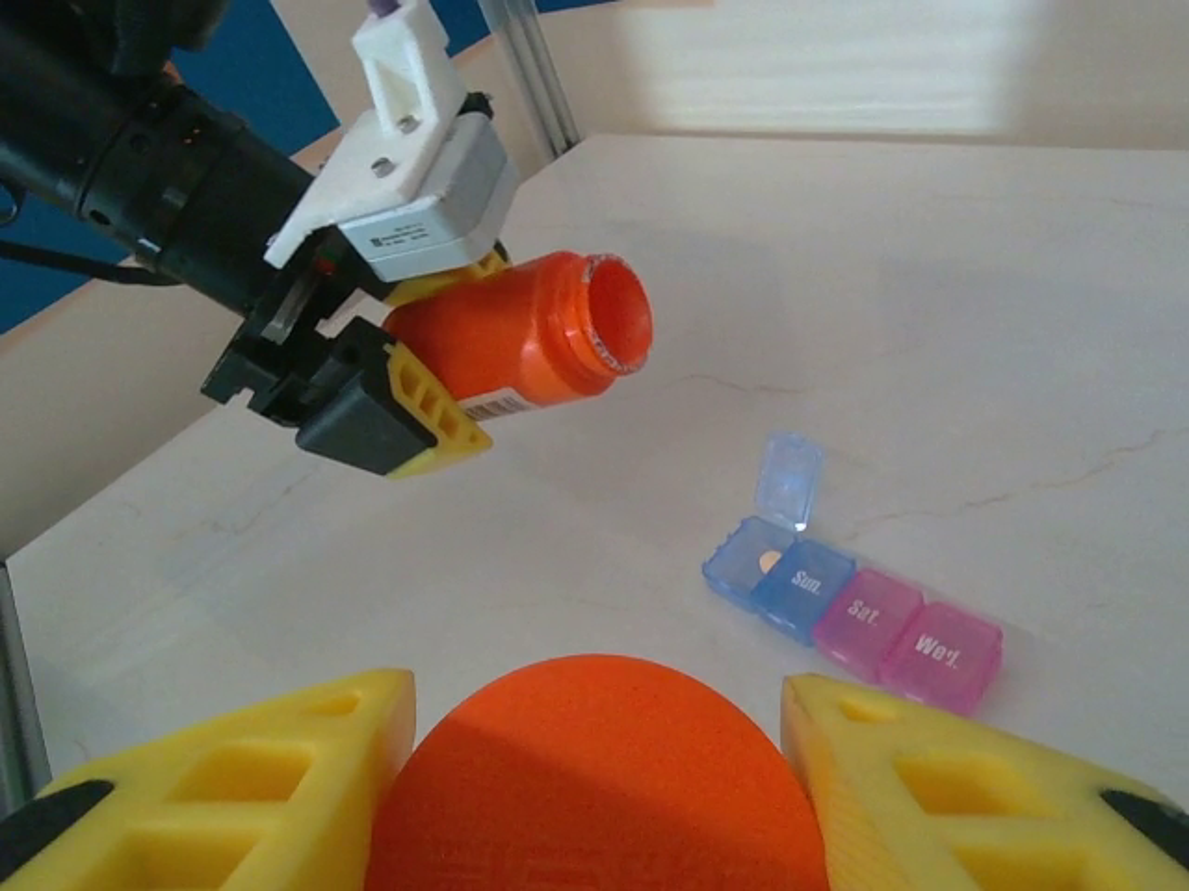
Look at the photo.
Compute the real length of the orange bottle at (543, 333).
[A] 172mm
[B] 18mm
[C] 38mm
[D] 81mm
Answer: D
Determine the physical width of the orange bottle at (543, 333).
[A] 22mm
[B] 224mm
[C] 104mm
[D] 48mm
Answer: D
